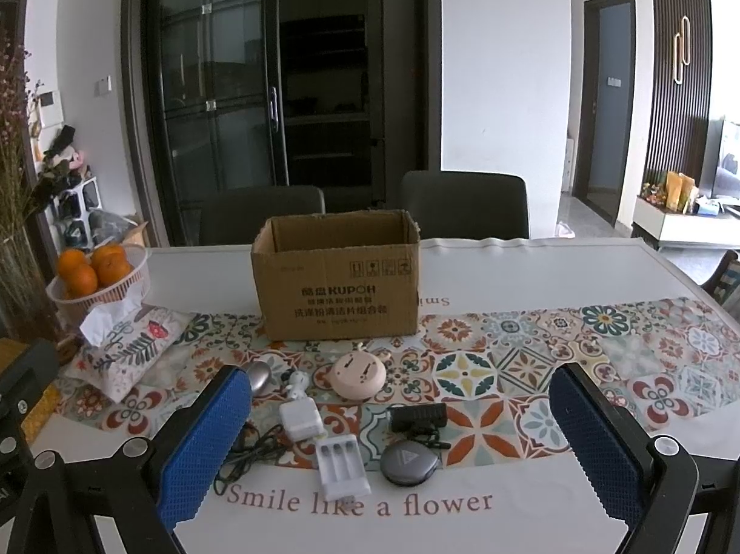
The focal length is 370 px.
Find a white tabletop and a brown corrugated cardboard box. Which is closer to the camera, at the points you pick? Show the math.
White tabletop: pixel (514, 269), depth ≈ 74.7 cm
Brown corrugated cardboard box: pixel (336, 278), depth ≈ 50.2 cm
Compare the depths: 50.2 < 74.7
Answer: brown corrugated cardboard box
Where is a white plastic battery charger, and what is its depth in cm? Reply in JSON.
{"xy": [339, 462], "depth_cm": 35.5}
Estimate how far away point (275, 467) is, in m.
0.35
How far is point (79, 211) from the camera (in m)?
1.42
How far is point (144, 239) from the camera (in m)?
1.71
